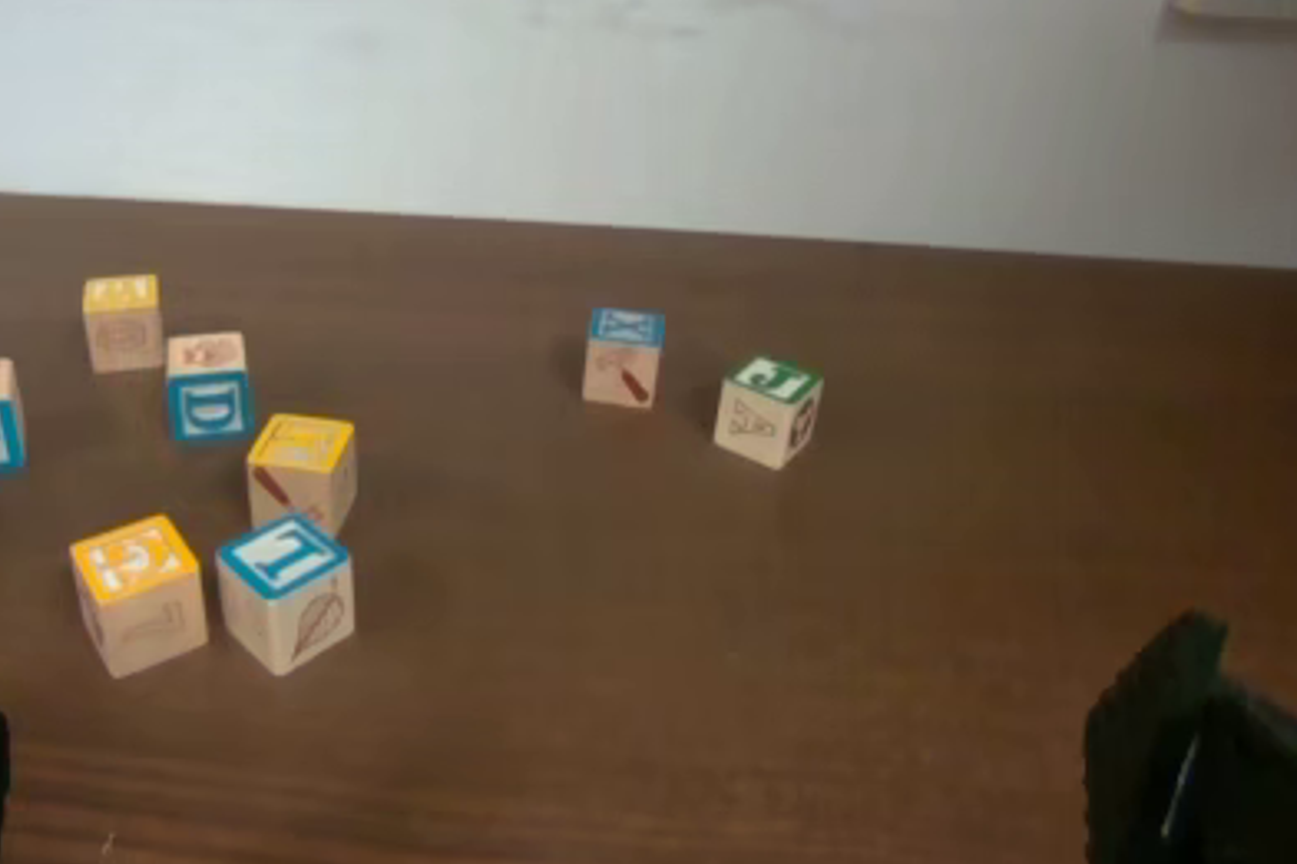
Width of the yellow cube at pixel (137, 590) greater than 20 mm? Yes
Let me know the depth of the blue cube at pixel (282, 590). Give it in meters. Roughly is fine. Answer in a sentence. In camera coordinates, the blue cube at pixel (282, 590) has a depth of 0.31 m.
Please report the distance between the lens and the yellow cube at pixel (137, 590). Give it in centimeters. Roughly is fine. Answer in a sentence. Looking through the camera, the yellow cube at pixel (137, 590) is about 31 cm away.
